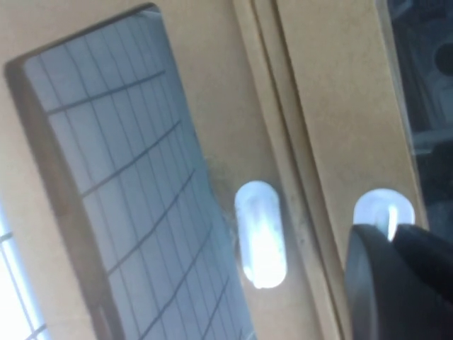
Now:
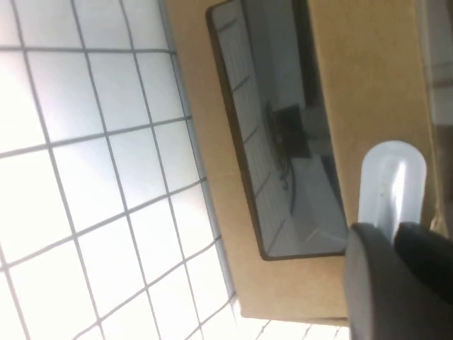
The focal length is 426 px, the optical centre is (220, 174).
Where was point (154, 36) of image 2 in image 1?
out of view
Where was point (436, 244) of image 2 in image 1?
on the gripper
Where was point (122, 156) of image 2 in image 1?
out of view
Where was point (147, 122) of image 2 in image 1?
out of view
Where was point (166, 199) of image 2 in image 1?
out of view
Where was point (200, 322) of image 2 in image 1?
out of view
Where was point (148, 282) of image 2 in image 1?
out of view
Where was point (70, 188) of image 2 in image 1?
out of view
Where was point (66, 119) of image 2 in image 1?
out of view
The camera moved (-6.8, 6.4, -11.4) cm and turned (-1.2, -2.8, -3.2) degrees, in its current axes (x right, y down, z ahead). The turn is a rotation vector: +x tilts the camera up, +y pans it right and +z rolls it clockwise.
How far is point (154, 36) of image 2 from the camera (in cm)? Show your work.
In image 1: out of view, so can't triangulate
Estimated depth ≈ 30.4 cm
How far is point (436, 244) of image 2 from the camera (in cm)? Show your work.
In image 1: it moves with the camera, so can't triangulate
Estimated depth ≈ 10.1 cm
